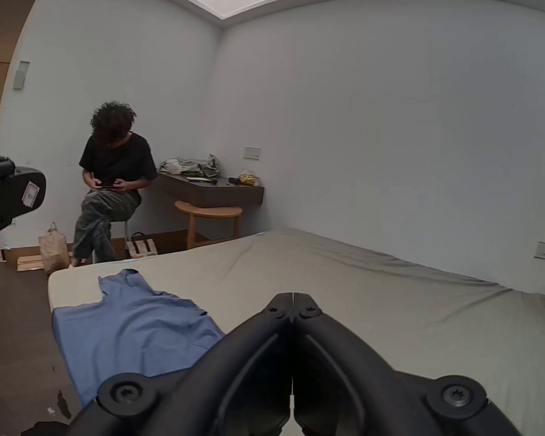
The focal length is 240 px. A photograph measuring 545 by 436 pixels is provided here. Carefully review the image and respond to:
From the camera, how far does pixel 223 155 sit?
83.97 inches

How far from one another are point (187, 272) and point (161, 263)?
0.407 feet

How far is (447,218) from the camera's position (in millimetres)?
1112

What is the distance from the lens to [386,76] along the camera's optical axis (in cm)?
121.5

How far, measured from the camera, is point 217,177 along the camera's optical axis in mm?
2005

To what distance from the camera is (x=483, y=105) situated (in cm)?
88.6

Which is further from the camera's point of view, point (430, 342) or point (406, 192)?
point (406, 192)

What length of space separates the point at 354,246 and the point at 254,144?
1.12 metres

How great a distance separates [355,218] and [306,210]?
0.36 metres

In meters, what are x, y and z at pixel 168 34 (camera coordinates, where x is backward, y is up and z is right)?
(-1.656, 1.654, -1.020)

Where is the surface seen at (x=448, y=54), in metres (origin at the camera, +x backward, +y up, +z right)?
(-0.943, 0.971, 1.055)

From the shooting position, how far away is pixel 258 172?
189.2 cm

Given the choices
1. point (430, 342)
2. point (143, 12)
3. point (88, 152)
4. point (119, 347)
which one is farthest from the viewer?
point (143, 12)

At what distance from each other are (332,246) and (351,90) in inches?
40.45

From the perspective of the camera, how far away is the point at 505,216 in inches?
35.29

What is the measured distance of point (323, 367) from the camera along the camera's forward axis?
0.07 meters

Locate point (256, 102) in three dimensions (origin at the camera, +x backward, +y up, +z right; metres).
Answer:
(-1.843, 0.951, -0.144)

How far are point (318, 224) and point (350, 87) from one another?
963 mm

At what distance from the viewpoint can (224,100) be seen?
2.07 metres

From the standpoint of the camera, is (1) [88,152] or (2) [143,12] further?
(2) [143,12]

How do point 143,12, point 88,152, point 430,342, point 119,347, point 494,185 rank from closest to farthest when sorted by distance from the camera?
1. point 119,347
2. point 430,342
3. point 494,185
4. point 88,152
5. point 143,12

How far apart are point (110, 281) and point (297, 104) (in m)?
1.58
